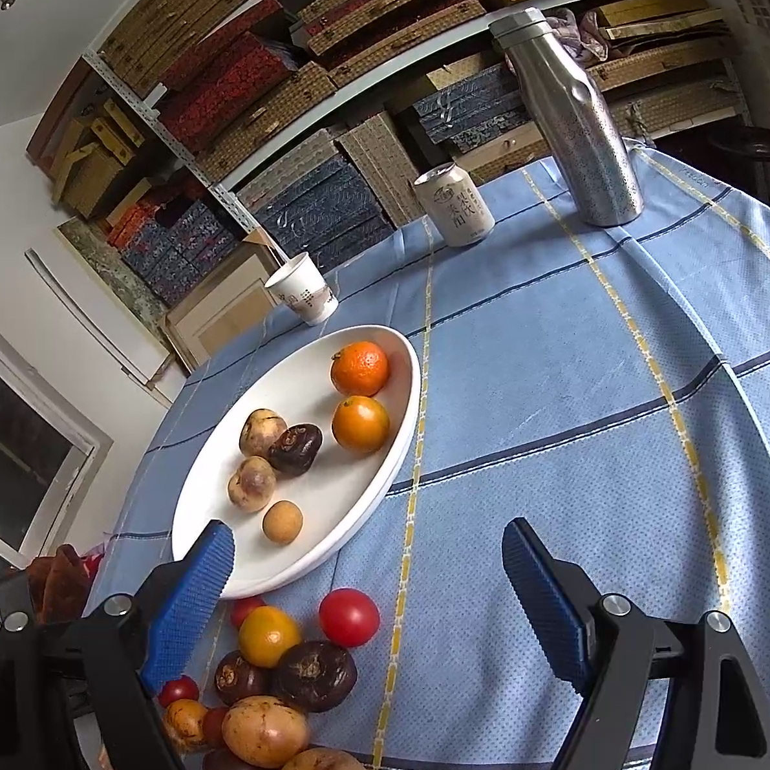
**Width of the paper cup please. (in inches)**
2.3 in

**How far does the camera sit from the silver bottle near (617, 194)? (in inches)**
10.2 in

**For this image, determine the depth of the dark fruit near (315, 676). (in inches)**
6.5 in

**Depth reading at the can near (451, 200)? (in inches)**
14.7 in

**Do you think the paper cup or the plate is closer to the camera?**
the plate

